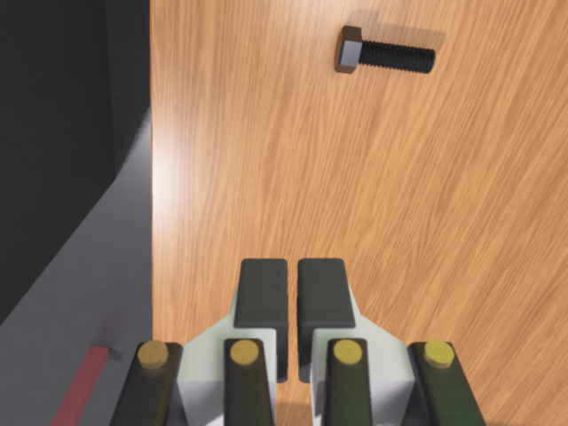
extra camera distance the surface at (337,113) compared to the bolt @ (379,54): 4.9 cm
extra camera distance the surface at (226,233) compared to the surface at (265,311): 36.3 cm
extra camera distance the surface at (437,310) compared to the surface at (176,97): 13.8 cm
